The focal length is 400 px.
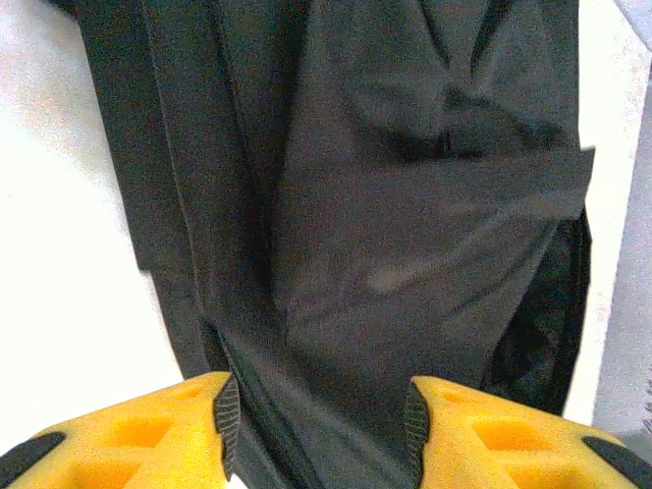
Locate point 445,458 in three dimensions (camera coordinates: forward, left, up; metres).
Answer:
(0.066, -0.021, -0.035)

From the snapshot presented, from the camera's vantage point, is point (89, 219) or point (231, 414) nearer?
point (231, 414)

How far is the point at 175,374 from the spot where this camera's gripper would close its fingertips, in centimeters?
17.5

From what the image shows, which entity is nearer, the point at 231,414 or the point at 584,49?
the point at 231,414

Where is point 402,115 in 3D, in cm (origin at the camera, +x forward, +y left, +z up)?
(16.4, -3.4, 5.4)

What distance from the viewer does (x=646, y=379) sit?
623 millimetres

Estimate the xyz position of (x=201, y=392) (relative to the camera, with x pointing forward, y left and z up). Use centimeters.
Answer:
(8.0, 2.4, -2.9)

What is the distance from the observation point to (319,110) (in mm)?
148

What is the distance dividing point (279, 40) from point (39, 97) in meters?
0.13

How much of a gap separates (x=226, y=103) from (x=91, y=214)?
0.364ft

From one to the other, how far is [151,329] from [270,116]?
0.15 metres

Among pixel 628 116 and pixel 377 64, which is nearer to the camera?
pixel 377 64

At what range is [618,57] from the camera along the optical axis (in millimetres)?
563

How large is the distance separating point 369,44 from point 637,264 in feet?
2.39

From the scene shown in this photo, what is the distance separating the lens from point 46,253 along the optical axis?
0.653 ft

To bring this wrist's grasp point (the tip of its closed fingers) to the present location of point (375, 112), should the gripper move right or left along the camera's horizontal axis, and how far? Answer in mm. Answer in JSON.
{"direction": "right", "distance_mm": 21}

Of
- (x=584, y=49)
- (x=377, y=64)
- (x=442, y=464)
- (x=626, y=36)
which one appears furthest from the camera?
(x=626, y=36)

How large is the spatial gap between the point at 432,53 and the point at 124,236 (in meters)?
0.18

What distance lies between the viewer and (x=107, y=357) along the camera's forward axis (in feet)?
0.71

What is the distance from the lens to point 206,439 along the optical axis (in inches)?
2.77

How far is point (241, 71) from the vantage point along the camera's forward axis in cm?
14.7

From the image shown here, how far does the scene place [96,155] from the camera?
8.21 inches

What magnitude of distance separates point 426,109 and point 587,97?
0.48 m

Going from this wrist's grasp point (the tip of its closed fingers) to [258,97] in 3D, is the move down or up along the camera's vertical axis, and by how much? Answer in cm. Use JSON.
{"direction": "up", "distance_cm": 9.1}

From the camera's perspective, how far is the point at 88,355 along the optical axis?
8.35 inches

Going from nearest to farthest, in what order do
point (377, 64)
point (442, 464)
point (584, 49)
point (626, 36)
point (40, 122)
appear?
point (442, 464) → point (377, 64) → point (40, 122) → point (584, 49) → point (626, 36)

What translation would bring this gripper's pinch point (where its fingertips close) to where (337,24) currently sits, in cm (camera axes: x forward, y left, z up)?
(5.5, -0.6, 11.7)
